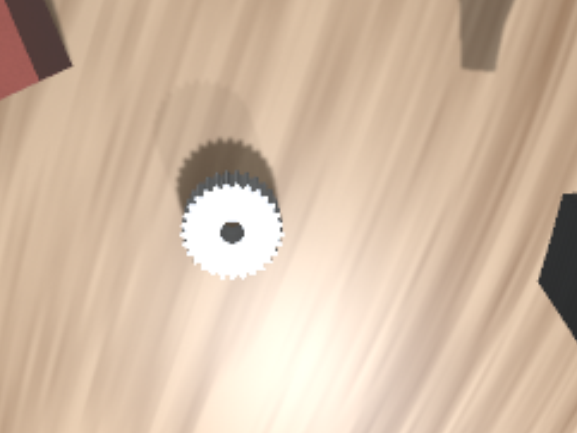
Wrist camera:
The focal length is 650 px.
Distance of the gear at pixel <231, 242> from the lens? The gear at pixel <231, 242> appears at a camera distance of 159 mm.
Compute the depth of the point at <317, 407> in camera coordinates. From the viewpoint of this photo, the point at <317, 407> is 191 mm away.
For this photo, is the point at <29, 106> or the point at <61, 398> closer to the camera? Of the point at <29, 106> and the point at <61, 398>, nearest the camera position is the point at <29, 106>.
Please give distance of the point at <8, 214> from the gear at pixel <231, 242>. Straight-line distance, the point at <8, 214> to the gear at pixel <231, 242>: 61 mm.
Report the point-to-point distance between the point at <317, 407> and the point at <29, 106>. Taking depth into account, the point at <317, 407> and the point at <29, 106> are 119 mm apart.
